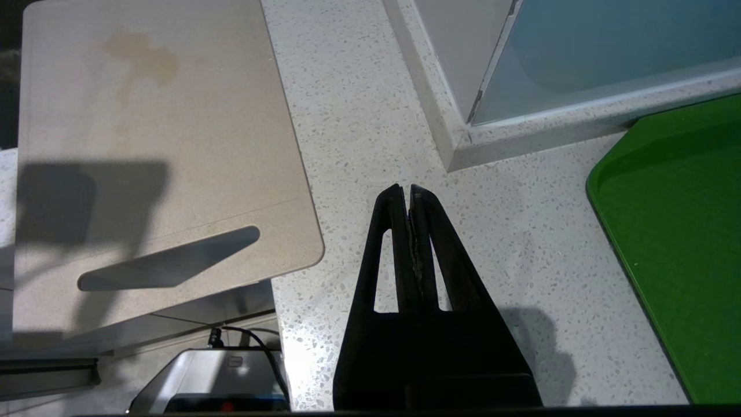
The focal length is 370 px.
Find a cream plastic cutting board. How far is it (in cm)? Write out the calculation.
Location: (162, 144)
Edges: (18, 170), (304, 170)
Size in the image = 304 − 18 = 286 px
Real size ≈ 27.0 cm
Distance from the camera = focal length × real size ÷ size in the image = 370 × 27.0 ÷ 286 = 34.9 cm
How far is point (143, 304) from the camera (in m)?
0.302
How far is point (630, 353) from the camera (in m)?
0.282
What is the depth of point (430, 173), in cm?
33.9
